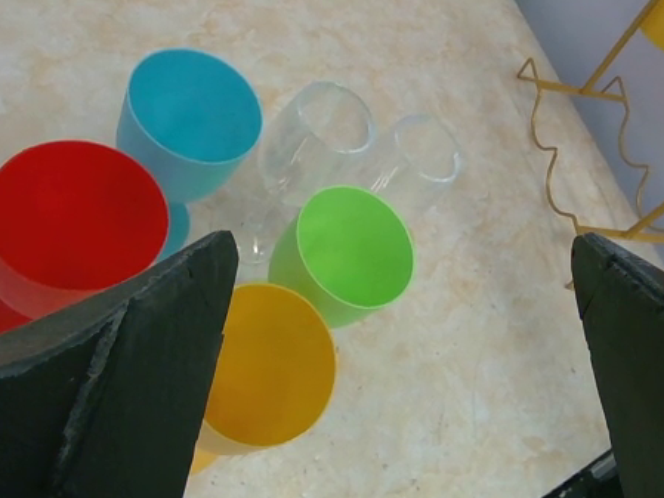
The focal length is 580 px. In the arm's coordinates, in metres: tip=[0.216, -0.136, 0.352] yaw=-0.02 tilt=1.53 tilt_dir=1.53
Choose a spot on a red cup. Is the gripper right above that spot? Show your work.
Red cup: at (73, 215)
Where the gripper would land: (155, 468)
Offset right in the image ~ -0.094 m
Offset up in the image ~ 0.104 m
Image right, in the arm's axes = (cos(yaw), sin(yaw)) = (cos(-0.02), sin(-0.02)) = (1.000, -0.020)
Image up, in the arm's axes = (-sin(yaw), cos(yaw)) = (0.020, 1.000)
Move = offset right * image right + offset up * image up = -0.094 * (1.000, -0.020) + 0.104 * (0.020, 1.000) = (-0.092, 0.106) m
Target = tip + move = (0.216, -0.136) + (-0.092, 0.106) = (0.124, -0.030) m
Distance to move = sqrt((-0.092)**2 + 0.106**2) = 0.140 m
Lined up (within 0.02 m)? 0.140 >= 0.02, so no
